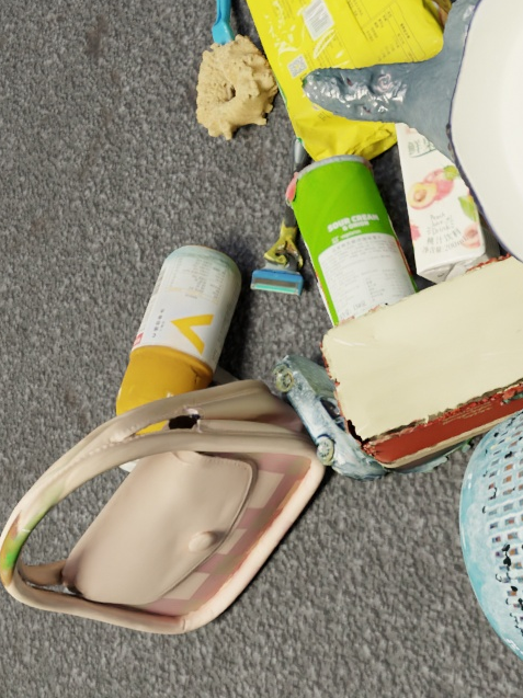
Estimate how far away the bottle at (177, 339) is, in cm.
80.7
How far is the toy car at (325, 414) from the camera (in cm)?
74.3
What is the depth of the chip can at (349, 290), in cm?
73.0
